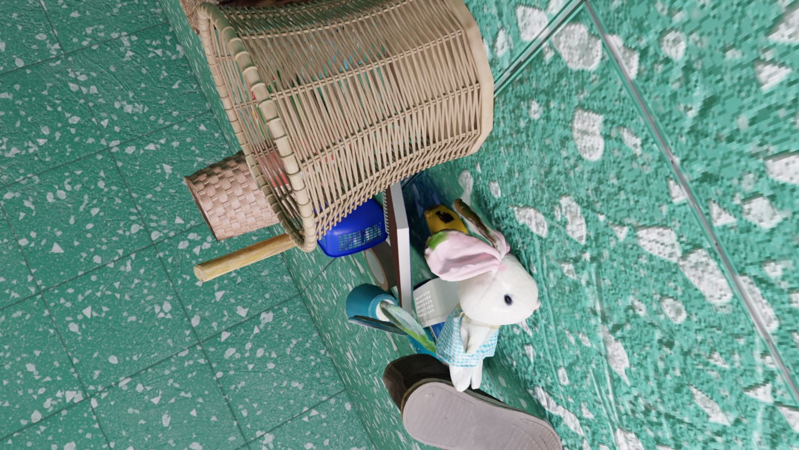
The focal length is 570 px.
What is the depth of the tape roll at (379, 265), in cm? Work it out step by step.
Endpoints: (375, 245), (392, 287)
Real size ≈ 8.1 cm
Apparent size = √((392 - 375)² + (287 - 245)²) = 45 px
Depth = focal length · real size / apparent size = 570 · 8.1 / 45 = 102.6 cm
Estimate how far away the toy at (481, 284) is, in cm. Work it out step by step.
Endpoints: (459, 199), (459, 392)
Real size ≈ 19.6 cm
Apparent size = 392 - 199 = 193 px
Depth = focal length · real size / apparent size = 570 · 19.6 / 193 = 57.9 cm
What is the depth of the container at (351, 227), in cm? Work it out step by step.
Endpoints: (325, 254), (382, 208)
Real size ≈ 12.1 cm
Apparent size = √((382 - 325)² + (254 - 208)²) = 73 px
Depth = focal length · real size / apparent size = 570 · 12.1 / 73 = 94.5 cm
